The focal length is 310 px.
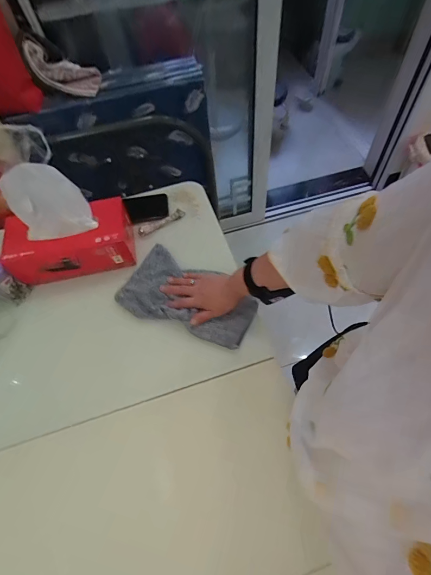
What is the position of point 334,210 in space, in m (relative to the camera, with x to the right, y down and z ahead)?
(0.644, -0.403, 1.690)

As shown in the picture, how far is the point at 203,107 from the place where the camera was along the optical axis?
1.057 m

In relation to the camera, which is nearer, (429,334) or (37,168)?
(429,334)

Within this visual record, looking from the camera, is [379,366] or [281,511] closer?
[379,366]

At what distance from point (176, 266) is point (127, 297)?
0.118m

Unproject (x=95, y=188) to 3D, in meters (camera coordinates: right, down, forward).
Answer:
(-0.407, -0.328, 1.135)

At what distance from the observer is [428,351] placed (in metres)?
0.202

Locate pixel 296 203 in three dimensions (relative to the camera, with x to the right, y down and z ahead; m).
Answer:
(0.466, -0.460, 1.797)

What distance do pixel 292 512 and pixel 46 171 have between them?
27.68 inches

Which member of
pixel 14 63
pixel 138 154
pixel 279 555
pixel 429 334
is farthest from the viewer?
pixel 138 154

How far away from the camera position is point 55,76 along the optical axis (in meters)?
0.965

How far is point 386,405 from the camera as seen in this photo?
0.723 feet

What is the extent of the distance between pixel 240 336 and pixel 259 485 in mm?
240

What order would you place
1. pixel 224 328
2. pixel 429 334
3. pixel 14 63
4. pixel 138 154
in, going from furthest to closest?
pixel 138 154 → pixel 14 63 → pixel 224 328 → pixel 429 334

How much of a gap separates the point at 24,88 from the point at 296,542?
45.65 inches

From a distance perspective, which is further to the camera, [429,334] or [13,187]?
[13,187]

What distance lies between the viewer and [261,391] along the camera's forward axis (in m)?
0.507

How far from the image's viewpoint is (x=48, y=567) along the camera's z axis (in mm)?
568

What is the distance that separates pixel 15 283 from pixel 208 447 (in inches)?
19.64

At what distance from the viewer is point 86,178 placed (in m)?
1.104

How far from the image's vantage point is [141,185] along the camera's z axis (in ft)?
3.890

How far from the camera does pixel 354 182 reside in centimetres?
178.3

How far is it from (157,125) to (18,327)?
717mm
